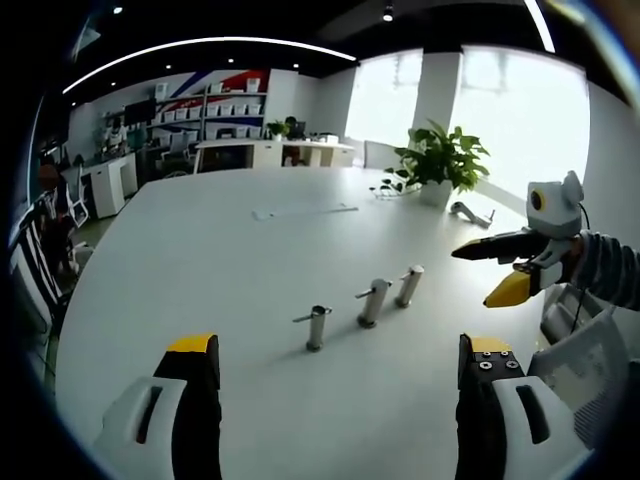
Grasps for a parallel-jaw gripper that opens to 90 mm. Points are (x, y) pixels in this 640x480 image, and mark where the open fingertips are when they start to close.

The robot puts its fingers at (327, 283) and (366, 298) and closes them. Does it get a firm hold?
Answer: No

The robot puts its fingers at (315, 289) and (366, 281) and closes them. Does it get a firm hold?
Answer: No

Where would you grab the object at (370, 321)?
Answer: [[363, 286], [383, 322]]

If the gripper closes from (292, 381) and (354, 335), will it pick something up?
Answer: No

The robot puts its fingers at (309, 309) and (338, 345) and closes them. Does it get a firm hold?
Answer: Yes

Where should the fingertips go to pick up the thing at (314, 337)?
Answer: [[296, 315], [336, 345]]

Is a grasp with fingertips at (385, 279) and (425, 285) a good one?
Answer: Yes

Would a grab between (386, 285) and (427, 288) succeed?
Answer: Yes

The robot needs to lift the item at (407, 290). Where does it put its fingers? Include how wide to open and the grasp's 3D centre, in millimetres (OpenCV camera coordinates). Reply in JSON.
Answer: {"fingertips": [[391, 290], [423, 282]], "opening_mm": 62, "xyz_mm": [107, 60, 286]}

